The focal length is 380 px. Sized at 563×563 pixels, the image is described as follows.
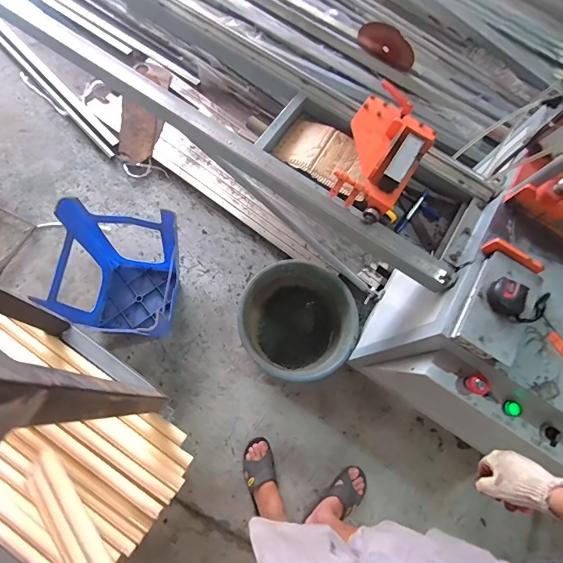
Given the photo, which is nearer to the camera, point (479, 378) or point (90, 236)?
point (479, 378)

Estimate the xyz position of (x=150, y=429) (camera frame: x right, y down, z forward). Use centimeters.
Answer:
(-30.2, 33.7, 86.8)

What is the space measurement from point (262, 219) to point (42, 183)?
3.015 feet

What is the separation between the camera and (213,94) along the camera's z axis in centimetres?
176.5

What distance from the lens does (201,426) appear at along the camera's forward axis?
1289mm

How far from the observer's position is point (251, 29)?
1.73 meters

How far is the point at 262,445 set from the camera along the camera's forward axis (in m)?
1.29

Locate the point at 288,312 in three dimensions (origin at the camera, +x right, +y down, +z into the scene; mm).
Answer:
(22, 111, 1406)

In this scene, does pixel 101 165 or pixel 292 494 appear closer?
pixel 292 494

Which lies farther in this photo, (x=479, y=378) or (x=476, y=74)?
(x=476, y=74)

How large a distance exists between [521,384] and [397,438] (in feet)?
2.42

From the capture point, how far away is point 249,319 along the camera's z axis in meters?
1.37

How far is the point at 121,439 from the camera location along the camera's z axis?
0.83 metres

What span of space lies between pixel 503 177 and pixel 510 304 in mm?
368

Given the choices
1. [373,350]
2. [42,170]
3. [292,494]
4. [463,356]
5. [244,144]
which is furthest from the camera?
[42,170]

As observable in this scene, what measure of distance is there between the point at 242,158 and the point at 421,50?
148.3cm

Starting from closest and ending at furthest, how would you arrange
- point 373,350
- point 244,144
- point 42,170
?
point 244,144, point 373,350, point 42,170

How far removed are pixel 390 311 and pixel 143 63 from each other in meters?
1.60

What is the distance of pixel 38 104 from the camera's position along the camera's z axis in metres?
1.58

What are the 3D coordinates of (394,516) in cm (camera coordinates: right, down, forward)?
(36.6, 76.8, 131.0)

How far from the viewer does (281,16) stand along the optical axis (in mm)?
1757

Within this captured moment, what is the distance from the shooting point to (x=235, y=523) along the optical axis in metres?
1.23

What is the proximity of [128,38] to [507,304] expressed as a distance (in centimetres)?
200.5
